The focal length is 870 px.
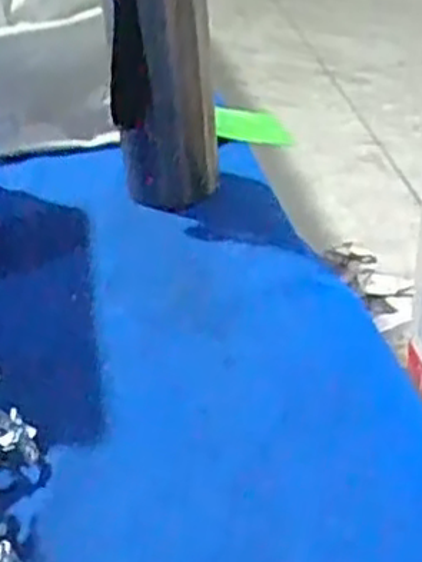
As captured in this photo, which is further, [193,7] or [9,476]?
[193,7]

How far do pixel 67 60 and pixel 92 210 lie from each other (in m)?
0.17

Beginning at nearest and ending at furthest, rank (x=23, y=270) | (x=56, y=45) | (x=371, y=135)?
(x=23, y=270), (x=56, y=45), (x=371, y=135)

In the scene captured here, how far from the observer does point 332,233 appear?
216.3 centimetres

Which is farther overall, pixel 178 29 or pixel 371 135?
pixel 371 135

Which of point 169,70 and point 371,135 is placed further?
point 371,135

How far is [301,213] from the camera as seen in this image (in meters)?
2.16

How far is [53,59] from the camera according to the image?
30.29 inches

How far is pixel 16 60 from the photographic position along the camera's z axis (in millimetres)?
762

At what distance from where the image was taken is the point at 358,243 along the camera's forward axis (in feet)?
6.71

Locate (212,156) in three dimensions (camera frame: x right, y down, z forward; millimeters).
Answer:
(1, -100, 716)

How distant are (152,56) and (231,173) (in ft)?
0.44

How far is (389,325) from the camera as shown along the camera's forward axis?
6.032 feet

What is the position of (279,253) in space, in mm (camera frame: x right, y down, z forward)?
(46, -18, 603)

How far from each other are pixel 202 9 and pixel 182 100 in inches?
2.63

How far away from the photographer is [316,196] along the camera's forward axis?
2.21 metres

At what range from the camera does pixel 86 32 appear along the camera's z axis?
2.473ft

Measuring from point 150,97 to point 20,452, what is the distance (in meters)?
0.32

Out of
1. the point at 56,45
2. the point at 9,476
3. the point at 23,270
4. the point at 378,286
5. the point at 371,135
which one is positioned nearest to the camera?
the point at 9,476

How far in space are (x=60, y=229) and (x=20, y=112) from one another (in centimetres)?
19.2

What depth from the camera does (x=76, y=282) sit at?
599mm

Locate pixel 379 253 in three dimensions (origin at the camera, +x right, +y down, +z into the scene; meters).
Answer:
(0.373, -0.058, 1.978)

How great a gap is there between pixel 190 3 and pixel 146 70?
56 millimetres
